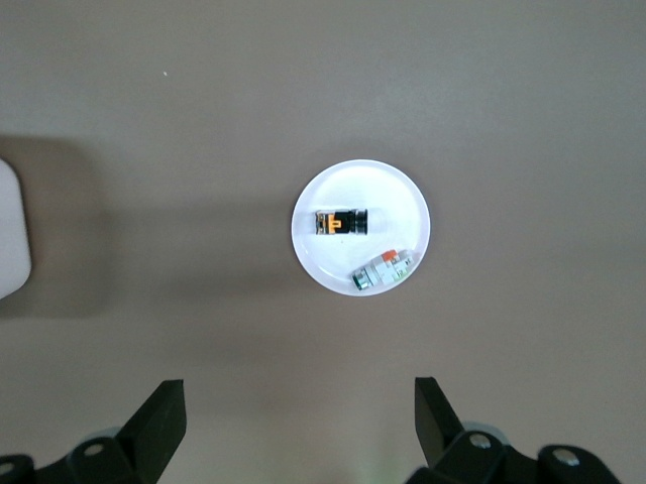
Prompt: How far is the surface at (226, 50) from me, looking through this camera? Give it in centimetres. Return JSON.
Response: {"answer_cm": 48.6}

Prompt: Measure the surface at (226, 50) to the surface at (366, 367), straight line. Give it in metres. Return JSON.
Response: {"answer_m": 0.474}

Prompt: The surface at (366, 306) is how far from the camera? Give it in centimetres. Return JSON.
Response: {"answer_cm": 56.0}

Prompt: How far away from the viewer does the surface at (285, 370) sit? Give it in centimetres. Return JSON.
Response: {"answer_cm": 58.3}

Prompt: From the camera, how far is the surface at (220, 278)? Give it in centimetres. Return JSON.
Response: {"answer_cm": 55.4}

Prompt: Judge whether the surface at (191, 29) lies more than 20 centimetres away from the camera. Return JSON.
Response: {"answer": true}

